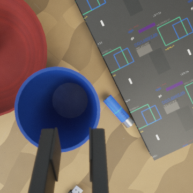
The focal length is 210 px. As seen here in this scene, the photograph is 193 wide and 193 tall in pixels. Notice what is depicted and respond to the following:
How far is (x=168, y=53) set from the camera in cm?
27.2

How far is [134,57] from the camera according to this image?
10.68 inches

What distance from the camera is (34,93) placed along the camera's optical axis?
21.9 centimetres

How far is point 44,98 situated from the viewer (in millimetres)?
255

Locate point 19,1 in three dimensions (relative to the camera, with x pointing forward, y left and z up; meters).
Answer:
(0.251, 0.096, 0.118)

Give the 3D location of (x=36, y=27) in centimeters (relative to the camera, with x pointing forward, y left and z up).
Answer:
(25.9, 7.7, 8.8)

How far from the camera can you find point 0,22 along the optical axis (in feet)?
0.913

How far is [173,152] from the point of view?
0.980 feet

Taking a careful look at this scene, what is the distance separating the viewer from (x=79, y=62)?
0.288 metres

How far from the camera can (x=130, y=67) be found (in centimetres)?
27.2

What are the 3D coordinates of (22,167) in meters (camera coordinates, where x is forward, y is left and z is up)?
(0.298, 0.109, -0.105)

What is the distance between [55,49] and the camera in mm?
286
